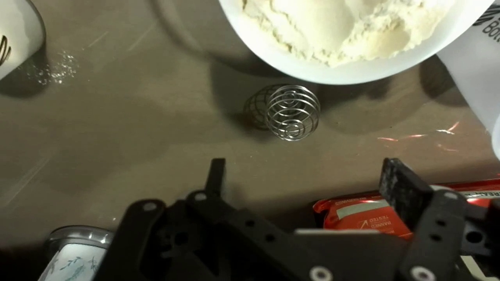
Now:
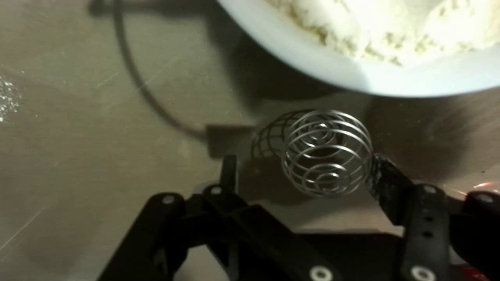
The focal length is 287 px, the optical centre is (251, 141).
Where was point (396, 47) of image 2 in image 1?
[327, 56]
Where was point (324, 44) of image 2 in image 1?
[290, 52]
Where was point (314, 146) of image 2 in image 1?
[285, 108]
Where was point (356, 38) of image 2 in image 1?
[306, 51]
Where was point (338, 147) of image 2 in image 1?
[300, 110]
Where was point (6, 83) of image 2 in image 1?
[68, 57]
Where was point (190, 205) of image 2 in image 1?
on the gripper
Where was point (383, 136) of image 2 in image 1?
[329, 102]
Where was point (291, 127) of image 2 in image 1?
[271, 95]
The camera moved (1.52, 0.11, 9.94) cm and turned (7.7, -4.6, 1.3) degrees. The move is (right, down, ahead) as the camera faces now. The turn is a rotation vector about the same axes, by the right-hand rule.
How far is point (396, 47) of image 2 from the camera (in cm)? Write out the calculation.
Same point in image 1: (327, 56)
Lens distortion: small
With the camera's turn undone = (327, 56) rotated by (-7.7, 4.6, -1.3) degrees = (348, 93)
Shift in x = 348 - 396 = -48 px
Pixels from centre = 348 - 251 = 97 px
Depth = (focal length · move right - pixels from centre · move ahead) / shift = (287 · 1.52 - 97 · 9.94) / (-48) = (436.24 - 964.18) / (-48) = -527.94 / (-48) = 11.0 cm
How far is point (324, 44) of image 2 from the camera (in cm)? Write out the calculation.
Same point in image 1: (290, 52)
Lens distortion: small
With the camera's turn undone = (290, 52) rotated by (-7.7, 4.6, -1.3) degrees = (311, 91)
Shift in y = 91 - 44 = 47 px
Pixels from centre = 91 - 141 = -50 px
Depth = (focal length · move down - pixels from centre · move ahead) / shift = (287 · 0.11 - (-50) · 9.94) / 47 = (31.57 - (-497)) / 47 = 528.57 / 47 = 11.2 cm
